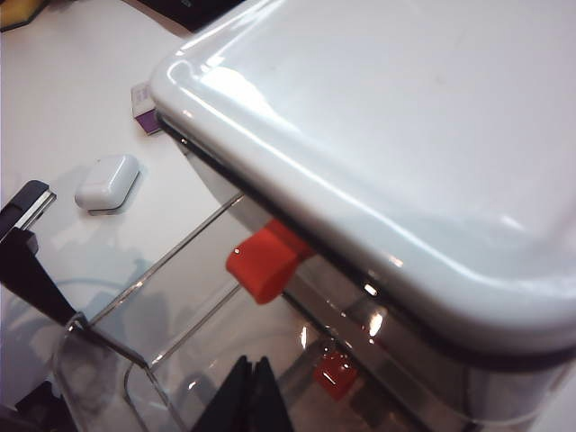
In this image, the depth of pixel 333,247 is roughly 0.08 m.
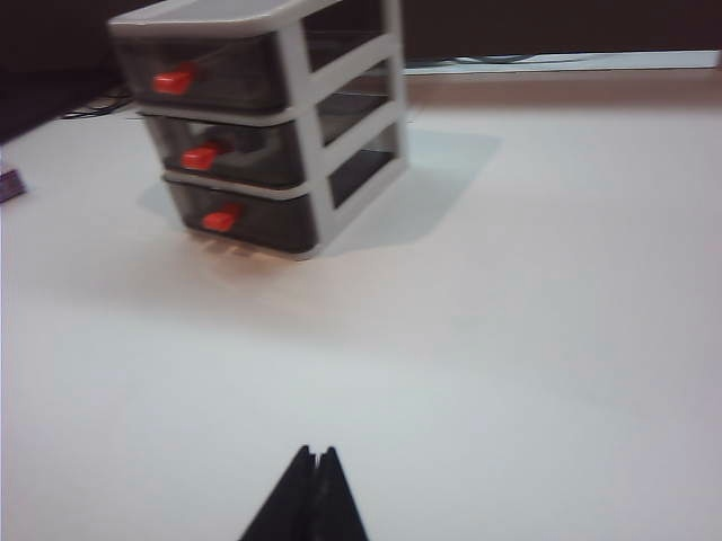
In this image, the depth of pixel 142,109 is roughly 0.34 m.
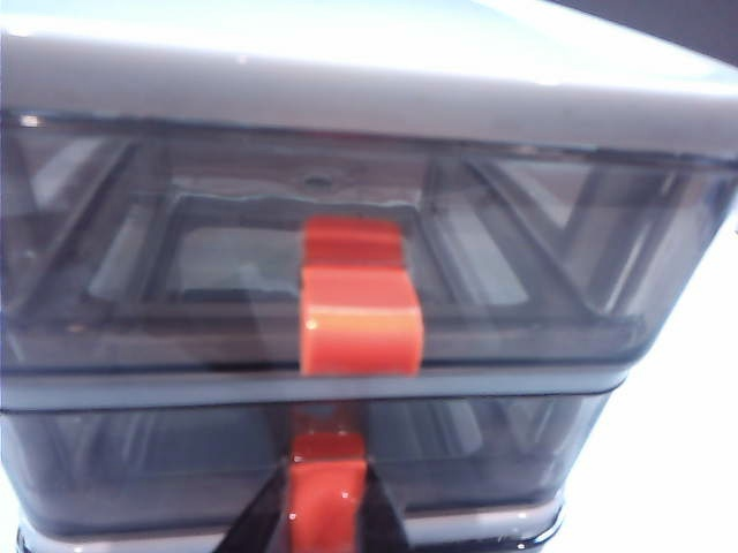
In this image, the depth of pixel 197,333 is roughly 0.09 m.
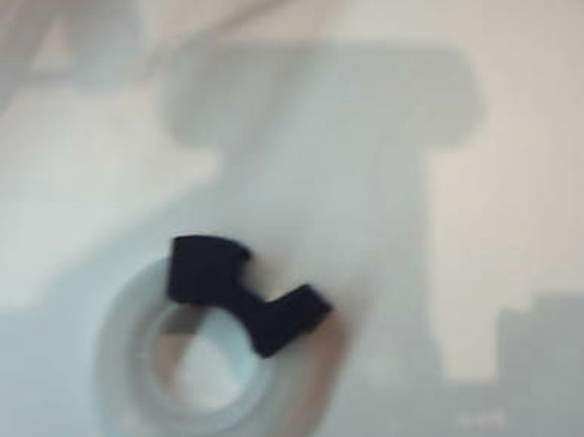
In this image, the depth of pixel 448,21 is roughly 0.19 m.
